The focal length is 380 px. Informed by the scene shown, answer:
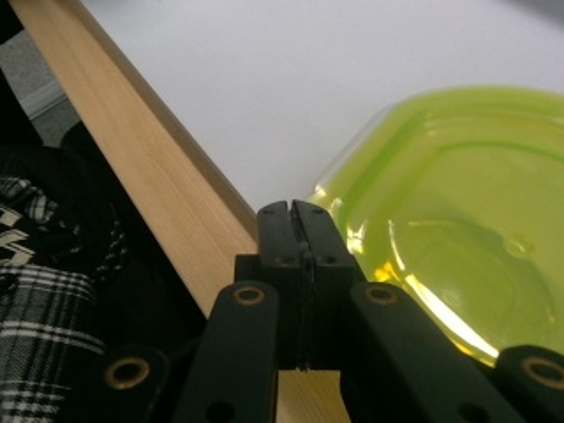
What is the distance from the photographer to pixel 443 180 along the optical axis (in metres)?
0.18

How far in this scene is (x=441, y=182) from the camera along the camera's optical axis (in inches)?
7.26

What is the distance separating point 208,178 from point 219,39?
97mm

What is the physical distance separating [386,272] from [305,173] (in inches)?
2.48

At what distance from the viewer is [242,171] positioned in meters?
0.20

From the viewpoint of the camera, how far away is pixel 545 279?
0.516ft

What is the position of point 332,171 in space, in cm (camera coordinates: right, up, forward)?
(2.4, 1.9, 19.0)

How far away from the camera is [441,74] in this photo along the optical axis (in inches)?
8.45

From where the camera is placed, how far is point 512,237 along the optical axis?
0.559 ft

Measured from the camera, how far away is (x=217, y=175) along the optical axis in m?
0.21

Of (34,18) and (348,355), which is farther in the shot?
(34,18)

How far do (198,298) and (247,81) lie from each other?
129 millimetres

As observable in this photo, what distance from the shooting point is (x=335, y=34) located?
237mm

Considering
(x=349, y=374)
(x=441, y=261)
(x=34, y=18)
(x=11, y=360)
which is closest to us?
(x=349, y=374)

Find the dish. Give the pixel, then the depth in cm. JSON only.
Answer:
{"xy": [503, 212], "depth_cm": 17.5}

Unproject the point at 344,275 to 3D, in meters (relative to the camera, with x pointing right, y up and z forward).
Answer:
(0.013, -0.014, 0.082)

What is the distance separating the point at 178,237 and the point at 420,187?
0.12 m
